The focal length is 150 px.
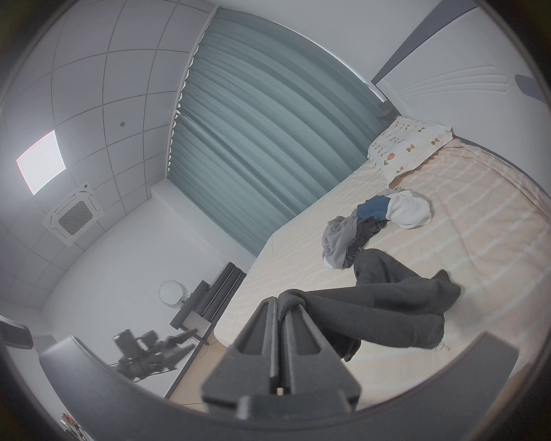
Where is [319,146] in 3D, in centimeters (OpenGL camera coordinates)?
(48.7, 80.7, -147.9)

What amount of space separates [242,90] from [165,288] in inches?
133.89

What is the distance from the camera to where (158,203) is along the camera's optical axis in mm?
2831

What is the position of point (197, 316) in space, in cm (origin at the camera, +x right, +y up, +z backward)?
(-148.3, -182.1, -233.6)

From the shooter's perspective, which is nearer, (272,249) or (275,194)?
(272,249)

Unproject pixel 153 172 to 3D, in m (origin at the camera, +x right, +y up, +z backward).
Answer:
(-2.444, 0.977, -2.384)

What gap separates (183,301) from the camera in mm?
2368

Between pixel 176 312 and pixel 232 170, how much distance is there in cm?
276.5

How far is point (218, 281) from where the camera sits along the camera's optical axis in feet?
8.651

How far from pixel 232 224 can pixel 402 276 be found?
2.881 metres

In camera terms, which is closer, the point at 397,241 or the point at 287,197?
the point at 397,241

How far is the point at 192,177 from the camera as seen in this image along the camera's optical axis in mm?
2575

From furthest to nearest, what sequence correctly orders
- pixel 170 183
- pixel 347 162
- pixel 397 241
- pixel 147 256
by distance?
pixel 170 183
pixel 147 256
pixel 347 162
pixel 397 241

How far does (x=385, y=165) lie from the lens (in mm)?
635

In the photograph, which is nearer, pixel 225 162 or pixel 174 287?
pixel 225 162

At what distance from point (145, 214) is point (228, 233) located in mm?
1926

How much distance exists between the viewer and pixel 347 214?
2.705ft

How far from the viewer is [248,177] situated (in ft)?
6.880

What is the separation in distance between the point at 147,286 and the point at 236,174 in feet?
8.658

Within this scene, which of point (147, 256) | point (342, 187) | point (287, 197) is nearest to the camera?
point (342, 187)

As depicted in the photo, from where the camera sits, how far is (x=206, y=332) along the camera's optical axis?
7.477 feet

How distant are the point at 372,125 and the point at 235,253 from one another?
10.329 ft

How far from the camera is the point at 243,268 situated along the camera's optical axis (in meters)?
3.081
